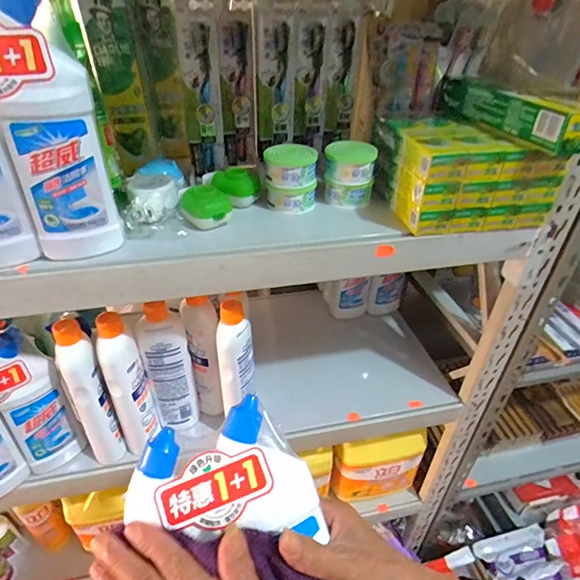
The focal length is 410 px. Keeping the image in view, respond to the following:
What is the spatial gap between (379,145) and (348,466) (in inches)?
25.16

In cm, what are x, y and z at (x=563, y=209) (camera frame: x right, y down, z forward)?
(35.4, -10.4, 53.2)

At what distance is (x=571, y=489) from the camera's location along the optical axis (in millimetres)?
1246

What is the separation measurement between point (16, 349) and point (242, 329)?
0.291 meters

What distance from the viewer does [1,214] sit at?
401 mm

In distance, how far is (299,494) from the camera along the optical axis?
0.353 m

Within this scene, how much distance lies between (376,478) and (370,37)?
2.742ft

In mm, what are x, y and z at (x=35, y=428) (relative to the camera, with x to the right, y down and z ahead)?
(-362, 196, 583)

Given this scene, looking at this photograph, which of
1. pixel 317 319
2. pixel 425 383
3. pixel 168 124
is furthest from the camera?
pixel 317 319

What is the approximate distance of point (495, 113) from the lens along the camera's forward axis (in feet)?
1.667

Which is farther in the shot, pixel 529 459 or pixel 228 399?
pixel 529 459

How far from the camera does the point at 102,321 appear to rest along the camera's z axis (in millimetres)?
526

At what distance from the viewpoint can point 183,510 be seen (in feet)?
1.123

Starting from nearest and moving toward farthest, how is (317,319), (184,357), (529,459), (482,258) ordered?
(482,258), (184,357), (317,319), (529,459)

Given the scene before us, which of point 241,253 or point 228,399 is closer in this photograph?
point 241,253

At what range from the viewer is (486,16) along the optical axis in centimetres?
61.0

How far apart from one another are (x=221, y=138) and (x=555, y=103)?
428 mm

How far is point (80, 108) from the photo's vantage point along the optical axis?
37.5 cm

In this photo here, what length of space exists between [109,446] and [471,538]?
3.691ft

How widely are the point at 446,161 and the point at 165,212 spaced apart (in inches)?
13.03

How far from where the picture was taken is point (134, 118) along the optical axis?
0.589 m

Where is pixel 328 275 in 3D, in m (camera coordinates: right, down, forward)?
(0.047, -0.018, 0.506)

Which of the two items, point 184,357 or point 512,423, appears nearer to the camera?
point 184,357
